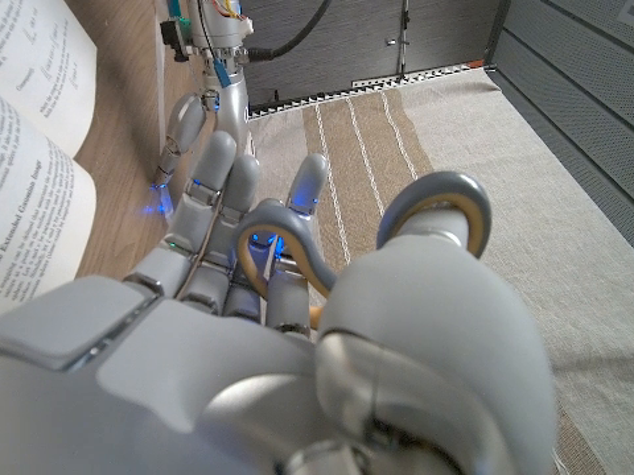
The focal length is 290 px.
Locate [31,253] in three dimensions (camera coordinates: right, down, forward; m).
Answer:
(-0.164, 0.009, 0.153)

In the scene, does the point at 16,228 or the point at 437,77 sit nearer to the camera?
the point at 16,228

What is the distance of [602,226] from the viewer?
2.204 feet

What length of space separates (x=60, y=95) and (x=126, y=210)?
12.9 cm

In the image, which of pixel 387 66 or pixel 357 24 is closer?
pixel 357 24

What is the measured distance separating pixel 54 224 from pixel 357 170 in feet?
2.46

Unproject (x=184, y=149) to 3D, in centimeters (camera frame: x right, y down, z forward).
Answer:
(-16.8, -10.2, 35.7)

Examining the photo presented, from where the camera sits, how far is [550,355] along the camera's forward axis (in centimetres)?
53.0

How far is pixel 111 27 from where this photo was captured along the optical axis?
0.34 meters

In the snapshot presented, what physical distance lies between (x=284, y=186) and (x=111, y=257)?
1.971 ft

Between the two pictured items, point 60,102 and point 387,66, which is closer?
point 60,102

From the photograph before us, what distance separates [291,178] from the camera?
2.829 feet

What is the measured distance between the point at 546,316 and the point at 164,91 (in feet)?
2.49

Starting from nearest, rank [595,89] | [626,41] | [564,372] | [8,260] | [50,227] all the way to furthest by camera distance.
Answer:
1. [8,260]
2. [50,227]
3. [564,372]
4. [626,41]
5. [595,89]

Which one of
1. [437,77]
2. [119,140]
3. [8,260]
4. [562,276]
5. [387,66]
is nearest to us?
[8,260]

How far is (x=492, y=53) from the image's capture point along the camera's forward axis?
213.2cm

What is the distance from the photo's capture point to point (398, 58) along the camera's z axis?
2095 millimetres

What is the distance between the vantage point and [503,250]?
0.66 metres

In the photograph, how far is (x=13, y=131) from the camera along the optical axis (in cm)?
15.0

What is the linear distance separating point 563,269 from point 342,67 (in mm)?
1869

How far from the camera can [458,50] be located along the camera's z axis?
2.11 meters

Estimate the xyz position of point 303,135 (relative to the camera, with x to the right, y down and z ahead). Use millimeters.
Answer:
(-51, -309, 974)

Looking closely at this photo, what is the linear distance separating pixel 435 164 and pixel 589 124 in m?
1.24
